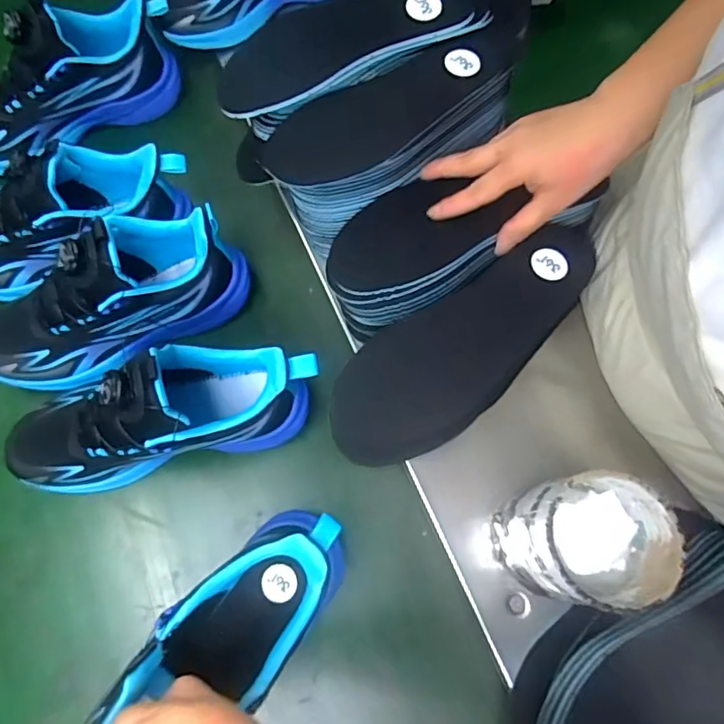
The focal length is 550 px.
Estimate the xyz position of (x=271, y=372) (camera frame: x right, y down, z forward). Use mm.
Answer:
(-69, 7, 408)

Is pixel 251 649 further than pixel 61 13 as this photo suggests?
No

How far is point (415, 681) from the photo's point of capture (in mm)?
470

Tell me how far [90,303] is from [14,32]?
0.272m

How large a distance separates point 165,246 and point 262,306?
109mm

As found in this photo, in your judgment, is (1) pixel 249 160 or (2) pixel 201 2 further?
(2) pixel 201 2

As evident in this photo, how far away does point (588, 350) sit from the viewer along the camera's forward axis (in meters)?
0.549

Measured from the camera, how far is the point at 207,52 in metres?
0.603

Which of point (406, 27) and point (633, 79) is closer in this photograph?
point (633, 79)

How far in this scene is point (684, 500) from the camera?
0.485 metres

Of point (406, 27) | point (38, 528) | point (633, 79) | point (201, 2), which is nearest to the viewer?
point (633, 79)

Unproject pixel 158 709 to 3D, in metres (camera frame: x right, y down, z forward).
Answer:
(-0.109, 0.183, 0.296)

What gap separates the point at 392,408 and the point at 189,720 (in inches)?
9.00

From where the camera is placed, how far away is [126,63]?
0.522 metres

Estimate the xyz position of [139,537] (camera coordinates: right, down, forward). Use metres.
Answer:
(-0.196, 0.151, 0.478)

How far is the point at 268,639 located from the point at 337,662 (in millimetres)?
82

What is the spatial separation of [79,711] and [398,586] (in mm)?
269

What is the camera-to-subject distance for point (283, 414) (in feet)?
1.523

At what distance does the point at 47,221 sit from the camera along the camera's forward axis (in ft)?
1.459

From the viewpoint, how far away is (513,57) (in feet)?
1.419

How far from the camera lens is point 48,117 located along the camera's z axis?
530mm

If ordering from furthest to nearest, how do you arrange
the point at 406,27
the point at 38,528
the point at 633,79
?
the point at 38,528
the point at 406,27
the point at 633,79

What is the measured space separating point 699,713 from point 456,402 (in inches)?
9.87
